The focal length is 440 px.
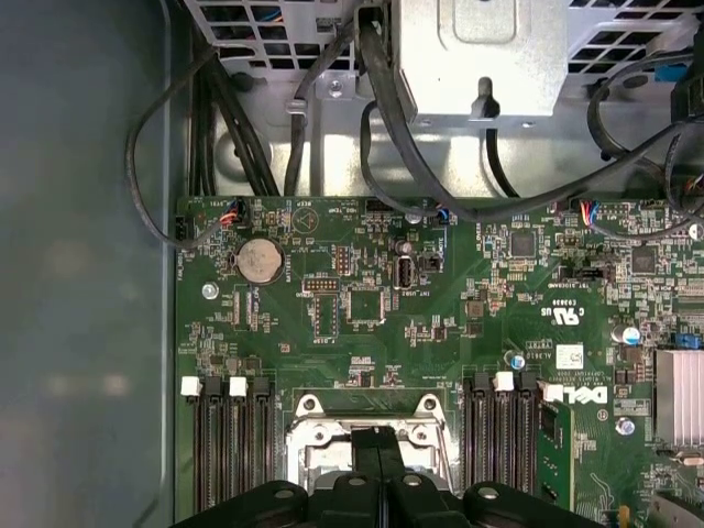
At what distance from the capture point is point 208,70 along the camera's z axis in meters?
0.21

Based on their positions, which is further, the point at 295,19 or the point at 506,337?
the point at 506,337

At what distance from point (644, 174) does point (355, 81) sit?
15.2 centimetres

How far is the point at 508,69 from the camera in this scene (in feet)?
0.40

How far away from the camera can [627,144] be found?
0.22m

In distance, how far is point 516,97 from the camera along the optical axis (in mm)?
123

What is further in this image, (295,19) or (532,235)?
(532,235)

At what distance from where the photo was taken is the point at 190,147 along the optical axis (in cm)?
21.7

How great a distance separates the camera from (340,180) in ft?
0.72

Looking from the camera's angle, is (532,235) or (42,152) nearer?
(42,152)

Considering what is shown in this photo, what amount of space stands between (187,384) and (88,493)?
0.05 metres

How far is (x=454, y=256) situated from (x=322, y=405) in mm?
92

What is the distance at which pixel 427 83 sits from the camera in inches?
4.83

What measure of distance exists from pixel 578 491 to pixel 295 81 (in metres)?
0.24

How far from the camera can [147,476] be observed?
17.9 cm

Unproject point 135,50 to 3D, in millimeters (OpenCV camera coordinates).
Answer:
(-84, -86, 169)

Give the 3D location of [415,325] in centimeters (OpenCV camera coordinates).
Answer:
(3.0, 2.6, 20.4)
